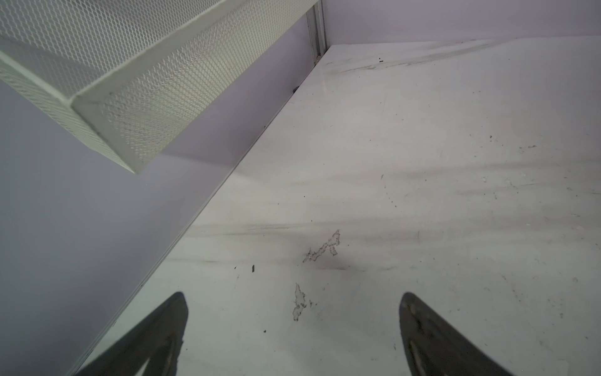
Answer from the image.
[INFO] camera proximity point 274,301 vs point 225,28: Point 225,28.
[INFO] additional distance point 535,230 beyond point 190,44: 0.055 metres.
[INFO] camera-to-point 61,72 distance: 0.170 metres.
